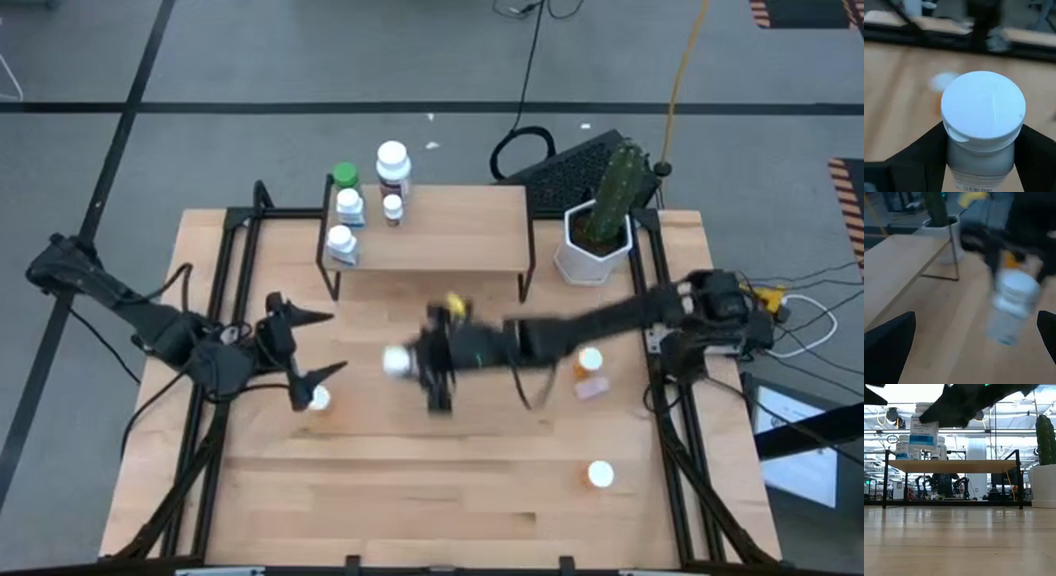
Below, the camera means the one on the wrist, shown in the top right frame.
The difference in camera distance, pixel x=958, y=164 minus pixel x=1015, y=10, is -289.1 cm.
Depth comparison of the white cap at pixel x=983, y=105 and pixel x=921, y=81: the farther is pixel x=921, y=81.
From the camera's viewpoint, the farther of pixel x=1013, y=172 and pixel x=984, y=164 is pixel x=1013, y=172.
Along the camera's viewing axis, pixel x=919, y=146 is 6.9 cm out.
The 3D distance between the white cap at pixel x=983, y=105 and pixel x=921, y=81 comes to 30.8 cm.
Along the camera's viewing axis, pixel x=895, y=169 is 3.9 cm out.
